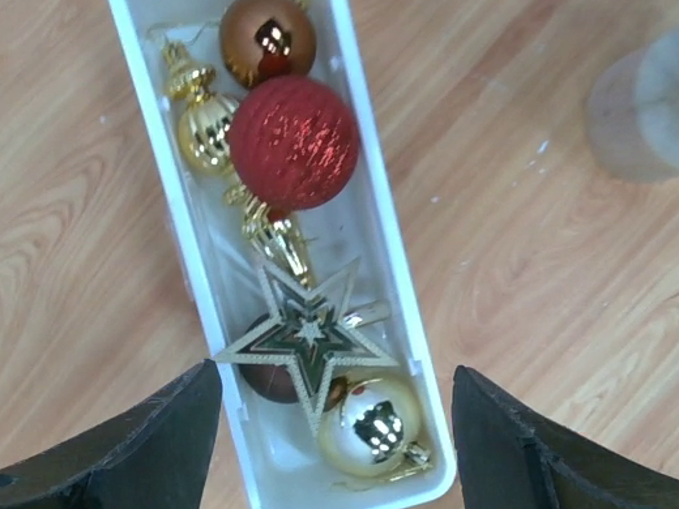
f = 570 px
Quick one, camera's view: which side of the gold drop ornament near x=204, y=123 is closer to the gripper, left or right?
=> Right.
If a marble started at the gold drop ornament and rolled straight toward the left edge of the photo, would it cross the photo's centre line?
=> No.
